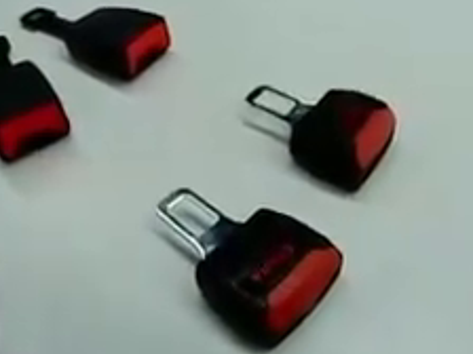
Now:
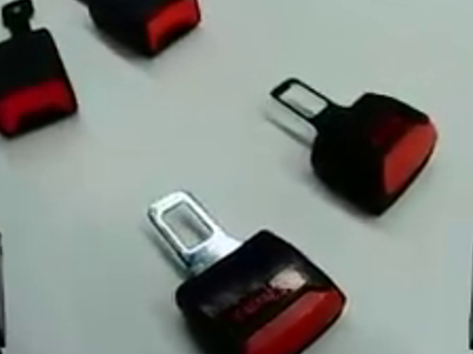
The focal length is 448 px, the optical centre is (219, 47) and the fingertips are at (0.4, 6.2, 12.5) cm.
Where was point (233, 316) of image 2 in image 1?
[253, 279]
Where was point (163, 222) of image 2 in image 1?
[169, 216]
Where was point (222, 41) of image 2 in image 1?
[193, 61]
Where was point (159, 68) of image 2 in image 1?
[138, 89]
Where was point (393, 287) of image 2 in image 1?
[379, 244]
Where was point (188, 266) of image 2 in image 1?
[199, 250]
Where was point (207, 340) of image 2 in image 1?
[226, 309]
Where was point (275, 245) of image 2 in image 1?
[275, 219]
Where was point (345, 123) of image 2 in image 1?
[315, 118]
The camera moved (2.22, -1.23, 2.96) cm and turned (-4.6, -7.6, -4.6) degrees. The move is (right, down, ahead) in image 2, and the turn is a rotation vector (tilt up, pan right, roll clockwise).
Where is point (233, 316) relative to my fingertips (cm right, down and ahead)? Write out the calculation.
Match in image 1: (253, 279)
Lens distortion: too large to triangulate
Depth ≈ 13.4 cm
Right of the camera ≈ 0.5 cm
Down from the camera ≈ 9.3 cm
Offset = (right, down, depth) - fingertips = (0.5, 9.3, 13.4) - (0.4, 6.2, 12.5) = (0.1, 3.1, 0.9) cm
Between the fingers? no
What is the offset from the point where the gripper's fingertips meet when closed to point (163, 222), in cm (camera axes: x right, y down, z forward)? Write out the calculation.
Match in image 1: (169, 216)
Lens distortion: noticeable, but triangulation still works here
Without the rotation = (169, 216) rotated by (4.6, 7.6, 4.6) degrees = (218, 173)
Shift in x = 218 - 163 = 55 px
Pixels from centre = 218 - 219 = -1 px
Depth = (focal length · move right - pixels from centre · move ahead) / shift = (448 · 2.22 - (-1) · 2.96) / 55 = (994.56 - (-2.96)) / 55 = 997.52 / 55 = 18.1 cm
Right of the camera ≈ -2.4 cm
Down from the camera ≈ 7.5 cm
Offset = (right, down, depth) - fingertips = (-2.4, 7.5, 18.1) - (0.4, 6.2, 12.5) = (-2.8, 1.3, 5.6) cm
Between the fingers? no
